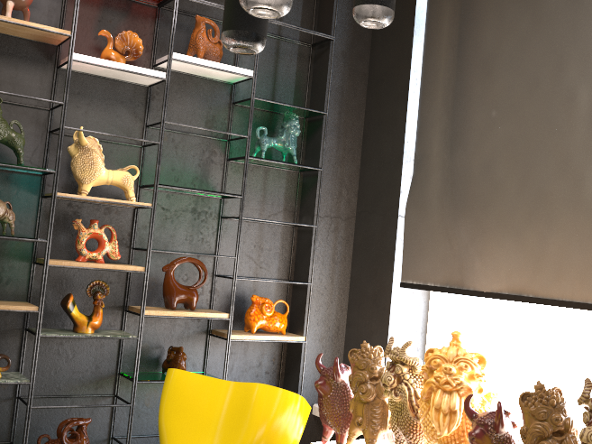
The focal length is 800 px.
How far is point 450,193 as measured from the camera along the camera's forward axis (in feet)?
13.7

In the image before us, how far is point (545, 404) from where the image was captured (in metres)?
2.66

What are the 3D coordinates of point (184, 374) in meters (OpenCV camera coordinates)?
(-0.47, 0.65, 3.47)

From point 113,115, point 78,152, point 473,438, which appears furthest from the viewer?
point 113,115

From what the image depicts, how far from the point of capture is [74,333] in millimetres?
4069

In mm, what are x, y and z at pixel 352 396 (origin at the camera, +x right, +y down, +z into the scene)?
(269, 820, 3763)

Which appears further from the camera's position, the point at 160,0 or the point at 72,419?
the point at 160,0

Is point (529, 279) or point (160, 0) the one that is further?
point (160, 0)

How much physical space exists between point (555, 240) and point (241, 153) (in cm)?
199

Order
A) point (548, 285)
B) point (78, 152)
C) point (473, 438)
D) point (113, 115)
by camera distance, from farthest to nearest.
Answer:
point (113, 115), point (78, 152), point (548, 285), point (473, 438)

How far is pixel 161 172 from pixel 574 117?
88.2 inches

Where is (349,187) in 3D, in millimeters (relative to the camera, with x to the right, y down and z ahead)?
(329, -214, 4898)

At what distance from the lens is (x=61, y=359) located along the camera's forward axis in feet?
13.9

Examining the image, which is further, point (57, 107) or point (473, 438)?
point (57, 107)

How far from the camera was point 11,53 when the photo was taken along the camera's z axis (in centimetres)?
410

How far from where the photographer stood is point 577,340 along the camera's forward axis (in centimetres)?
369

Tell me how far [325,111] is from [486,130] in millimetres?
1177

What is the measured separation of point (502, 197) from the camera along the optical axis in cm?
380

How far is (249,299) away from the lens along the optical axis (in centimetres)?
477

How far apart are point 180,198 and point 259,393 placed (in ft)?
5.28

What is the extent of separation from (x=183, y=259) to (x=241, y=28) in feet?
7.89

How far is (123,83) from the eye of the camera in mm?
4387

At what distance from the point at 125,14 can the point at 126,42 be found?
0.24 metres
